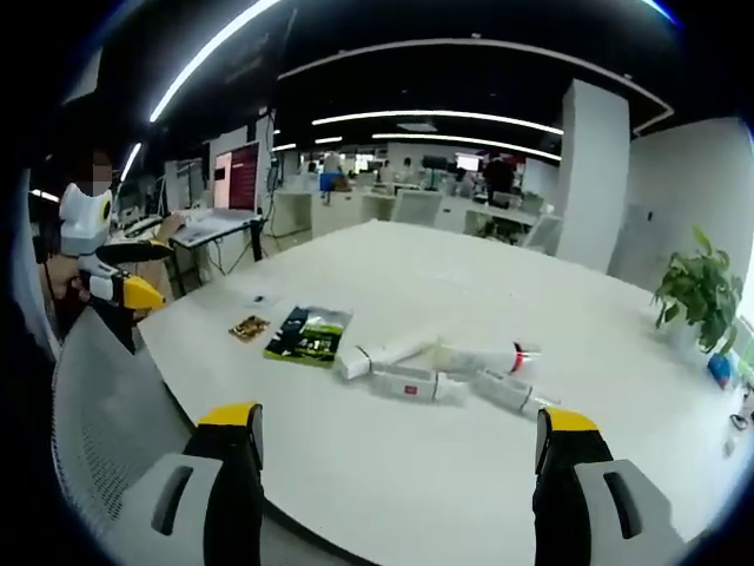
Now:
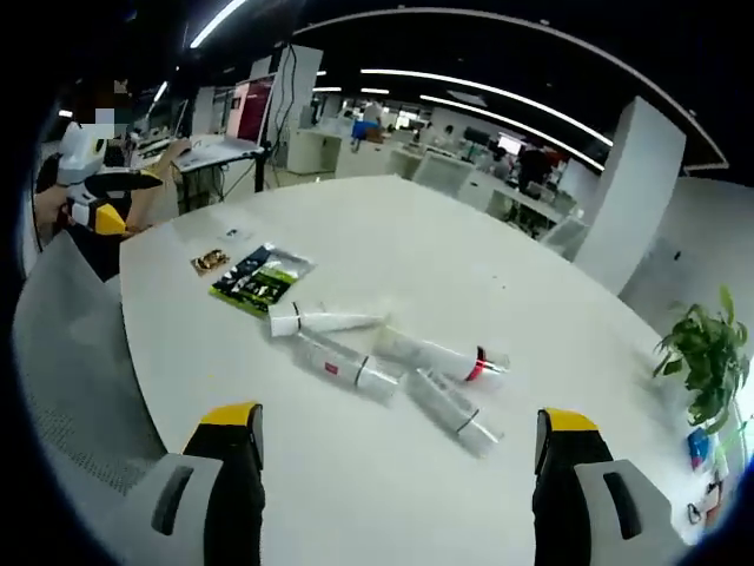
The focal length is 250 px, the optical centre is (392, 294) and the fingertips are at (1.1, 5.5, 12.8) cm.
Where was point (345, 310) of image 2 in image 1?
[401, 343]
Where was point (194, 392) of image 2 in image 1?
[299, 444]
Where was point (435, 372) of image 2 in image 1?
[489, 369]
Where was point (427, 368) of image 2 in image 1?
[482, 369]
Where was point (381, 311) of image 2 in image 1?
[430, 336]
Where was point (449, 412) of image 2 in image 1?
[511, 395]
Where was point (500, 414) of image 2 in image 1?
[547, 386]
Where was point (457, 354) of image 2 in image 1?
[501, 352]
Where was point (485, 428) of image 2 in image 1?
[543, 399]
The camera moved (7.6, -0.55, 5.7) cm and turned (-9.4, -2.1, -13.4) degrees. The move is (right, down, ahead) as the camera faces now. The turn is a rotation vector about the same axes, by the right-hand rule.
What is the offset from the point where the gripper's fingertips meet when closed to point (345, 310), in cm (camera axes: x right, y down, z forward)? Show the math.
Match in image 1: (401, 343)
Lens distortion: small
With the camera's turn undone = (401, 343) rotated by (9.4, 2.1, 13.4) degrees = (403, 304)
Parallax in x = 403 - 345 = 58 px
Pixels from centre = 403 - 392 = 11 px
Depth = (focal length · move right - pixels from centre · move ahead) / parallax = (250 · 7.6 - 11 · 5.7) / 58 = (1900 - 62.7) / 58 = 1837.3 / 58 = 31.7 cm
Right of the camera = (x - centre x) · depth / focal length = (345 - 392) · 31.7 / 250 = -6.0 cm
Down from the camera = (y - centre y) · depth / focal length = (310 - 294) · 31.7 / 250 = 2.0 cm
From the fingertips = (right, down, depth) - fingertips = (-6.0, 2.0, 31.7) - (1.1, 5.5, 12.8) = (-7.1, -3.5, 18.9) cm
Between the fingers? no
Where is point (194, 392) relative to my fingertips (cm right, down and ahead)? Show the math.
Match in image 1: (299, 444)
Lens distortion: too large to triangulate
Depth by eye ≈ 18.7 cm
Right of the camera ≈ -20.8 cm
Down from the camera ≈ 10.3 cm
From the fingertips = (right, down, depth) - fingertips = (-20.8, 10.3, 18.7) - (1.1, 5.5, 12.8) = (-21.9, 4.8, 5.9) cm
Between the fingers? no
